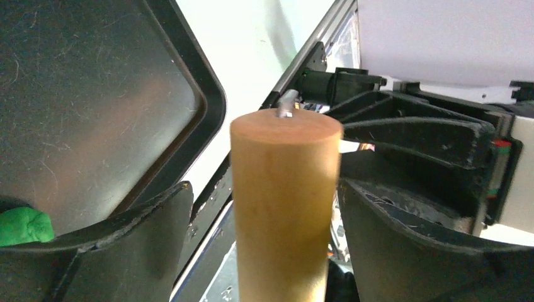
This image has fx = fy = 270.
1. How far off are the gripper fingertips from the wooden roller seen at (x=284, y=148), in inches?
2.7
